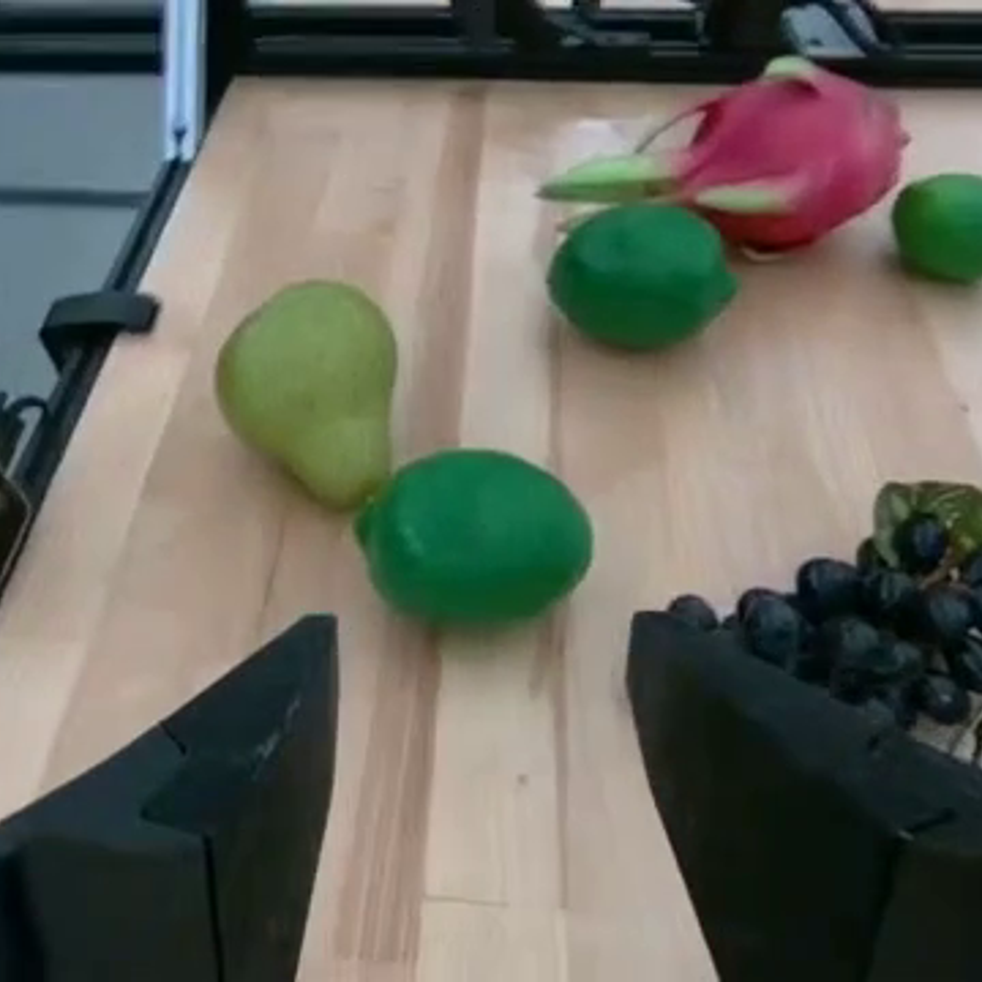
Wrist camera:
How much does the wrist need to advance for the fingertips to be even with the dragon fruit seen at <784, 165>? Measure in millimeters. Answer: 361 mm
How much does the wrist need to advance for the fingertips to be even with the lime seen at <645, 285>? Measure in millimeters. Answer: 315 mm
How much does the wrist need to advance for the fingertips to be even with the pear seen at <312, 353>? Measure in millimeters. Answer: 255 mm
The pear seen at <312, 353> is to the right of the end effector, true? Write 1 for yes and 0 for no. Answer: 0
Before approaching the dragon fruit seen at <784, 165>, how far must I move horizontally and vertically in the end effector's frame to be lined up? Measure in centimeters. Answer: right by 17.7 cm / up by 5.7 cm
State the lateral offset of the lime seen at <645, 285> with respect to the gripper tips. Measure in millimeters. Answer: right by 102 mm
